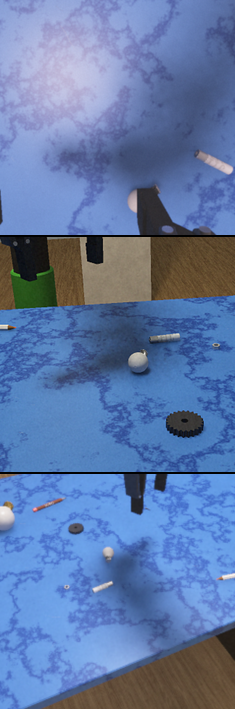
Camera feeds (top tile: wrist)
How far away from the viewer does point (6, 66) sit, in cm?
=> 25.8
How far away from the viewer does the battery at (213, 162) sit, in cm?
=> 27.6
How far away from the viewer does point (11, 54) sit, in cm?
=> 25.6
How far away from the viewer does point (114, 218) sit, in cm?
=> 29.4
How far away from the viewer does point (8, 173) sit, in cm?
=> 27.9
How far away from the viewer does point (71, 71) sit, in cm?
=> 26.2
